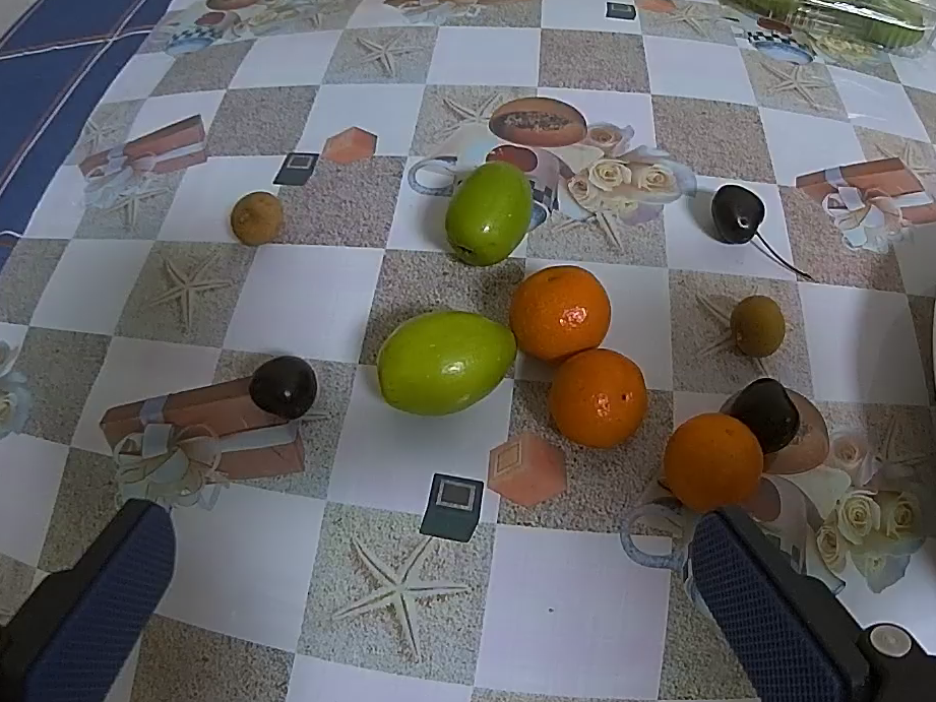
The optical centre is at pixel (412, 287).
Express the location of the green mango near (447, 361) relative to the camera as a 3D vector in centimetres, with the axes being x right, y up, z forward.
[0.7, -1.4, 23.0]
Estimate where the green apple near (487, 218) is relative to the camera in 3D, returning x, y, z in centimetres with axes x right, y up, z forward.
[2.5, 4.4, 26.3]
